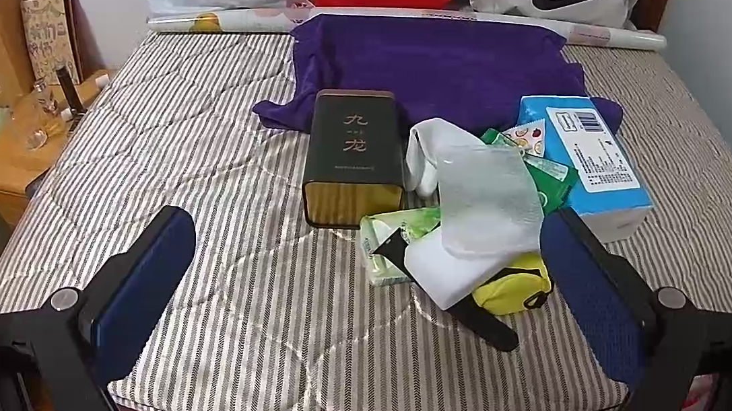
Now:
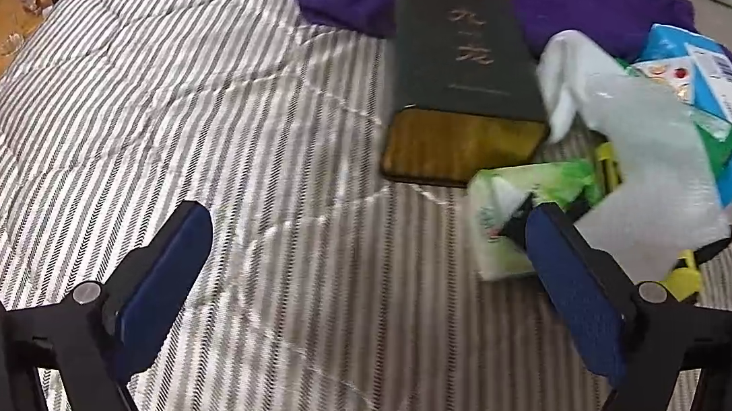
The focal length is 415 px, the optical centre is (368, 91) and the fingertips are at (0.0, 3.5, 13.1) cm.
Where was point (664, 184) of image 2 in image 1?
[485, 217]
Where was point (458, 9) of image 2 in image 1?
[351, 114]
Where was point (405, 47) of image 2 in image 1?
[314, 146]
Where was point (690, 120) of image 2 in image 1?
[528, 170]
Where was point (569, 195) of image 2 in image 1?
[428, 228]
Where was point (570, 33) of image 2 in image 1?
[429, 122]
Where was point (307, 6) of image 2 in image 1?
[264, 117]
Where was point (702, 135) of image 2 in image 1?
[539, 179]
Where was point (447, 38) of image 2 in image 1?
[340, 136]
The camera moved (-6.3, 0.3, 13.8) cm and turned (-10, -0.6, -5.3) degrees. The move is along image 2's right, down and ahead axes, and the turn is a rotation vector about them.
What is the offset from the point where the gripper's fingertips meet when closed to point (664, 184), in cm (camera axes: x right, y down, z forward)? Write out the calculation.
Match in image 1: (485, 217)
Lens distortion: too large to triangulate
Estimated depth ≈ 15.6 cm
Right of the camera ≈ 14.0 cm
Down from the camera ≈ 4.4 cm
Offset = (right, down, depth) - fingertips = (14.0, 4.4, 15.6) - (0.0, 3.5, 13.1) = (14.0, 0.9, 2.5) cm
Between the fingers? no
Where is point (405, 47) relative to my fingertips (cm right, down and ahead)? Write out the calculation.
Match in image 1: (314, 146)
Lens distortion: small
Corrected for the turn = (314, 146) rotated by (10, 0.6, 5.3) degrees = (317, 68)
Shift in x = 317 - 405 = -88 px
Pixels from centre = 317 - 368 = -51 px
Depth = (focal length × move right - pixels from centre × move ahead) / shift = (415 × (-6.3) - (-51) × 13.8) / (-88) = (-2614.5 - (-703.8)) / (-88) = -1910.7 / (-88) = 21.7 cm
Right of the camera = (x - centre x) × depth / focal length = (405 - 368) × 21.7 / 415 = 1.9 cm
Down from the camera = (y - centre y) × depth / focal length = (47 - 91) × 21.7 / 415 = -2.3 cm
Offset = (right, down, depth) - fingertips = (1.9, -2.3, 21.7) - (0.0, 3.5, 13.1) = (1.9, -5.8, 8.6) cm
Between the fingers? no
